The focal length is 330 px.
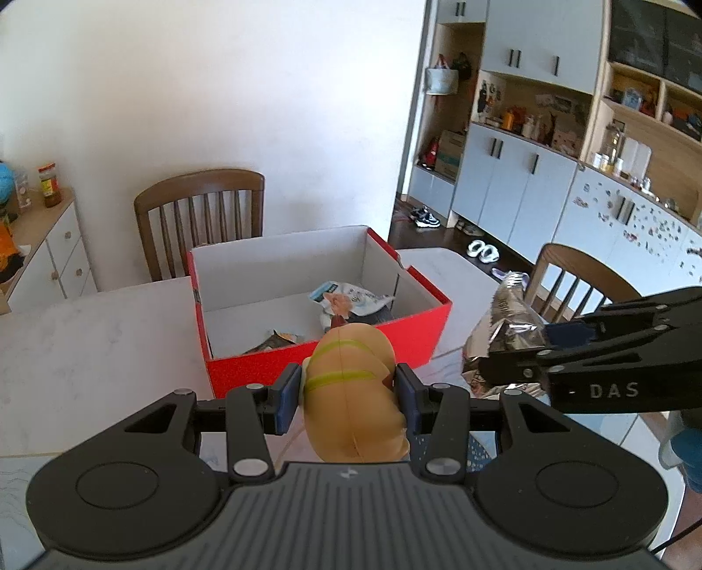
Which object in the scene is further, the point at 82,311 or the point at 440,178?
the point at 440,178

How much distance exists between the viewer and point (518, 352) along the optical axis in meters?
0.15

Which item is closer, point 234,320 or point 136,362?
point 136,362

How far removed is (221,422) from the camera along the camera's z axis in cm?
9.2

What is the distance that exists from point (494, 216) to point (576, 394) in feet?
8.19

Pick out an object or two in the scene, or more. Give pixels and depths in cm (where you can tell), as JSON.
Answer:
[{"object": "pale marble table", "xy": [96, 333], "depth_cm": 38.7}, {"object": "red box", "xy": [395, 333]}, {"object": "tan soft toy", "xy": [355, 394], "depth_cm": 12.1}]

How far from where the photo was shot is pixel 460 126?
2.53 metres

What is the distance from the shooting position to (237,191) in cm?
104.0

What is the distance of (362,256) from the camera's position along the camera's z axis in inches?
21.16

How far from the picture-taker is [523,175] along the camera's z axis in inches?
76.91

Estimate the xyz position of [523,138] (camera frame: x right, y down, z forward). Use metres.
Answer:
(1.227, -1.072, 1.872)

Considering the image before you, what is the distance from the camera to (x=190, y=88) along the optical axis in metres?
0.80

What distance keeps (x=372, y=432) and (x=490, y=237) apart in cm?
271.5

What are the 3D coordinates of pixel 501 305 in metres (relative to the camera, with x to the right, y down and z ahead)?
(0.095, 0.008, 0.188)

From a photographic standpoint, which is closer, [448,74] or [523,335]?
[523,335]

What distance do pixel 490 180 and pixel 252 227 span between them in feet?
6.28

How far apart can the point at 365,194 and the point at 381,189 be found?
78 millimetres

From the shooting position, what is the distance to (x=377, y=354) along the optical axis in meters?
0.14
